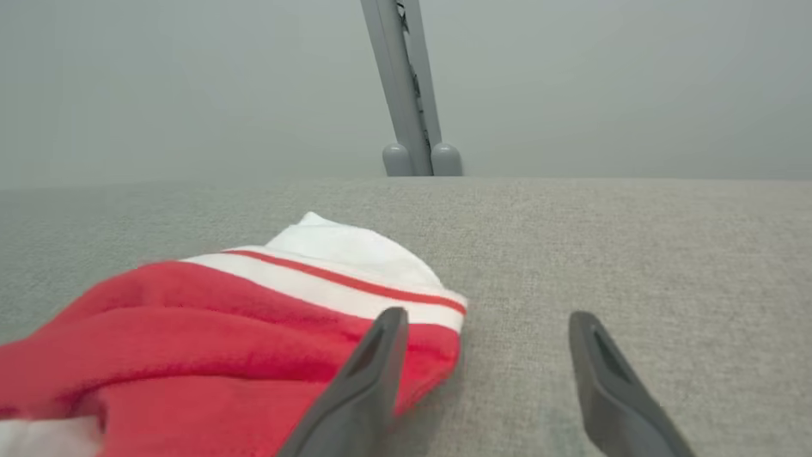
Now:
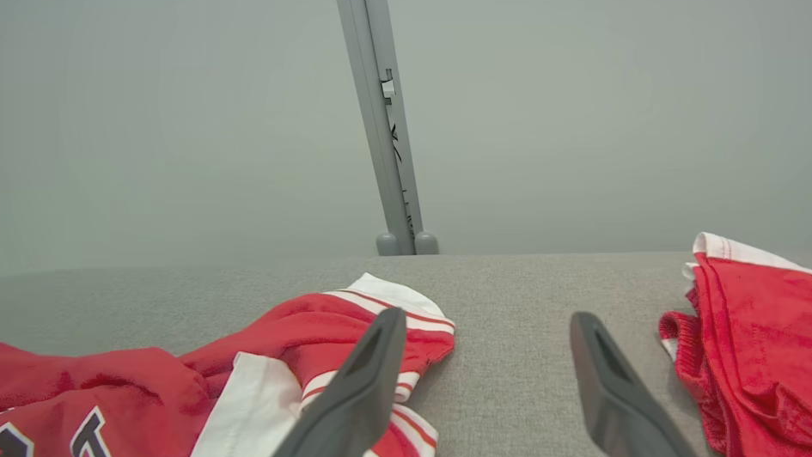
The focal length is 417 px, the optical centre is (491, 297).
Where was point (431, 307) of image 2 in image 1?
[421, 274]
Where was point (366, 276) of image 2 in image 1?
[310, 217]
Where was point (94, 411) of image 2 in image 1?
out of view
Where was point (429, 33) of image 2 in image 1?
out of view
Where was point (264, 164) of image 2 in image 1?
[231, 48]
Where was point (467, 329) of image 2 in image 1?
[482, 329]
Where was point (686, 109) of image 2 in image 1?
out of view
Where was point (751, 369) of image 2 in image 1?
out of view
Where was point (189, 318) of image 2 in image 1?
[53, 278]
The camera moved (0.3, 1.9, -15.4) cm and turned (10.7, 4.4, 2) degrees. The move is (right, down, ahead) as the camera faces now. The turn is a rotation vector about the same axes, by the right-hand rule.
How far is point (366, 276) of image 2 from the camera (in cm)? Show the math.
In image 1: (310, 217)
Lens distortion: small
Corrected for the turn = (310, 217) rotated by (-10.7, -4.4, -2) degrees = (273, 301)
Parallax in x = 273 - 366 = -93 px
Pixels from centre = 273 - 491 = -218 px
Depth = (focal length · move right - pixels from centre · move ahead) / parallax = (417 · 0.3 - (-218) · (-15.4)) / (-93) = (125.1 - 3357.2) / (-93) = -3232.1 / (-93) = 34.8 cm
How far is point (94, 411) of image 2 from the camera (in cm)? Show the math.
In image 1: out of view, so can't triangulate
Depth by eye ≈ 19.8 cm
